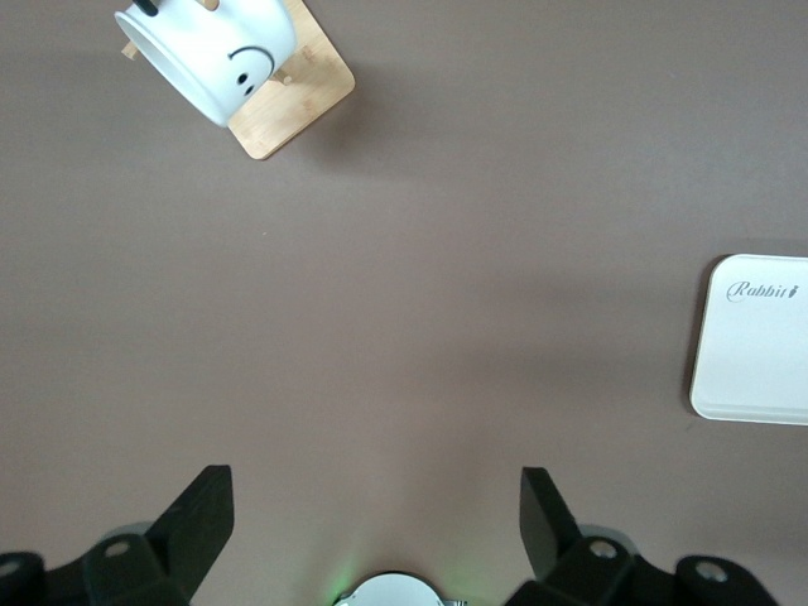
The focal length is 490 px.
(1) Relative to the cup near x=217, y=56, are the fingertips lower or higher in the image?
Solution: lower
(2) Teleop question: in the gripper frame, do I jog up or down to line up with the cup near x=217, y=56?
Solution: up
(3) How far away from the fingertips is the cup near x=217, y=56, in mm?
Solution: roughly 308 millimeters
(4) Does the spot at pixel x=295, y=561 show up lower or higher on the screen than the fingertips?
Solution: lower
